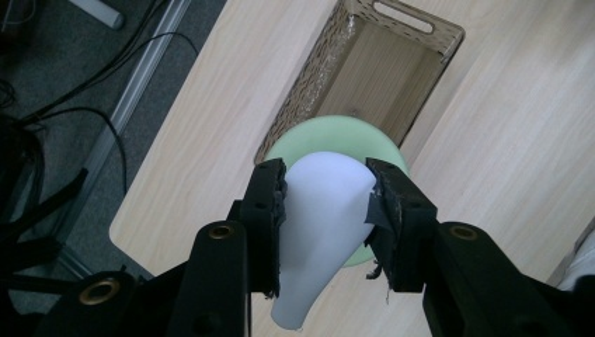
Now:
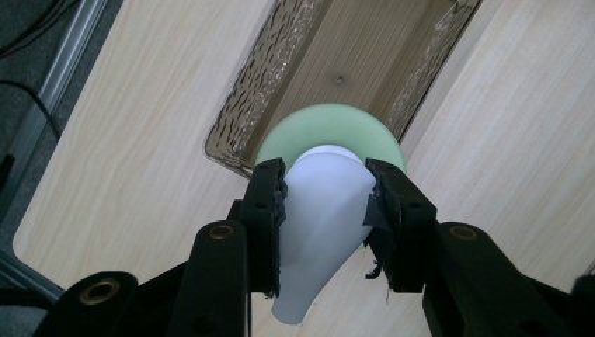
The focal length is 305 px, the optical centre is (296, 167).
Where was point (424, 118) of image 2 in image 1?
[419, 141]
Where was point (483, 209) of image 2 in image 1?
[468, 214]
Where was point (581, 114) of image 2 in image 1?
[546, 139]
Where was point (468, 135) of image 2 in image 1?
[454, 155]
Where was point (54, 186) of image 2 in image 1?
[140, 188]
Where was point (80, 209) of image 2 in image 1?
[158, 206]
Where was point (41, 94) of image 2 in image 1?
[112, 118]
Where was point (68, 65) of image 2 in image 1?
[134, 94]
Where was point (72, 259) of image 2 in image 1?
[150, 244]
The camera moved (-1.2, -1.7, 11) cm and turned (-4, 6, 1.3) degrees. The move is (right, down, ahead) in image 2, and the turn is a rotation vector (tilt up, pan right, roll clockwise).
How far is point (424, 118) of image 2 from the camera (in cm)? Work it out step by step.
Match in image 1: (419, 141)
Lens distortion: small
Without the rotation = (419, 141) rotated by (4, -6, -1.3) degrees = (383, 118)
Disparity in x = 383 - 424 = -41 px
Pixels from centre = 383 - 296 = 87 px
Depth = (focal length · move right - pixels from centre · move ahead) / disparity = (305 · (-1.2) - 87 · 11) / (-41) = (-366 - 957) / (-41) = -1323 / (-41) = 32.3 cm
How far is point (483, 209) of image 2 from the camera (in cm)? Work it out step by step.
Match in image 1: (468, 214)
Lens distortion: small
Without the rotation = (468, 214) rotated by (4, -6, -1.3) degrees = (428, 187)
Disparity in x = 428 - 483 = -55 px
Pixels from centre = 428 - 296 = 132 px
Depth = (focal length · move right - pixels from centre · move ahead) / disparity = (305 · (-1.2) - 132 · 11) / (-55) = (-366 - 1452) / (-55) = -1818 / (-55) = 33.1 cm
